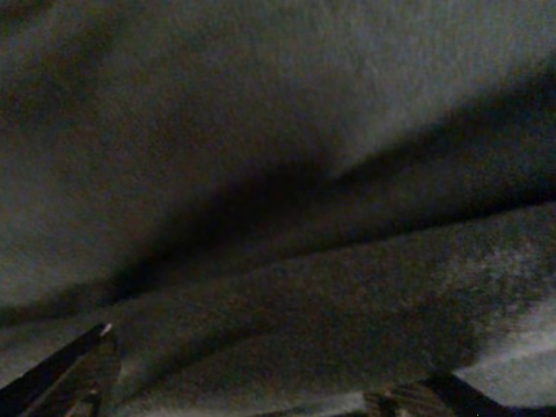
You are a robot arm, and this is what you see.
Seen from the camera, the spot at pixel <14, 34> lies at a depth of 10.2 centimetres.
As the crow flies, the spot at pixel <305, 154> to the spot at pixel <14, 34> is 9.2 centimetres.
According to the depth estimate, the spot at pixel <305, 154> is 9.7 centimetres from the camera.
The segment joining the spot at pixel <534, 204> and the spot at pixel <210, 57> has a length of 8.2 centimetres.
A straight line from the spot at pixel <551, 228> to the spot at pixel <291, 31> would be 7.0 centimetres long.
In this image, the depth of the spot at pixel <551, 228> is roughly 8.2 centimetres.
